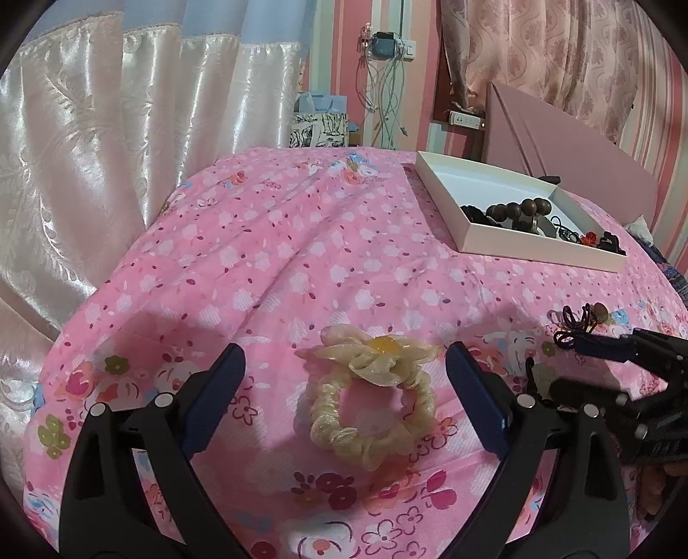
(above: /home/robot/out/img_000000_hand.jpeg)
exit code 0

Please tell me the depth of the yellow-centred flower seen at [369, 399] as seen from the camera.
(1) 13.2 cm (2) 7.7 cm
1
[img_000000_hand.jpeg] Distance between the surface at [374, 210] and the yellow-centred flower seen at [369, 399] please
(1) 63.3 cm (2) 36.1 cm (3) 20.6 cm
3
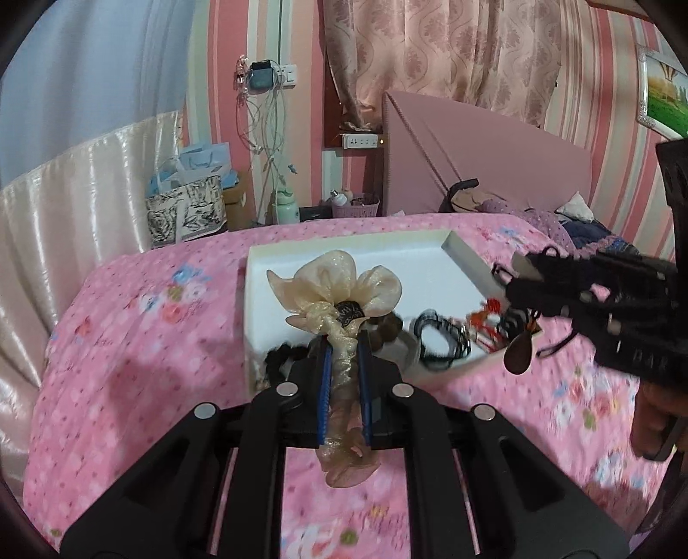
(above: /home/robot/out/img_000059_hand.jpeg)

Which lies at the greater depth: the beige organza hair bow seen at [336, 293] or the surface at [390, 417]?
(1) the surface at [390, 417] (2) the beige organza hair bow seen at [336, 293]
2
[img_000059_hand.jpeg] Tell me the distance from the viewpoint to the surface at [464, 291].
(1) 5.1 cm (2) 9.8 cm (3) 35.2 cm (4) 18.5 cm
3
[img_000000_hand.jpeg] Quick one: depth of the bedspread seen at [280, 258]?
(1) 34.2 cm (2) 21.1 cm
2
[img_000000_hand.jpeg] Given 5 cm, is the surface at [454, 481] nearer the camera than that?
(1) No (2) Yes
1
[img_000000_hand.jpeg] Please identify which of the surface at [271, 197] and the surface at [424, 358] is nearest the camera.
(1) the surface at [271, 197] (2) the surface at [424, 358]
2
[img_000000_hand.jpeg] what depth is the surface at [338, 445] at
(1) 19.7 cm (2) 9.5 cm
2
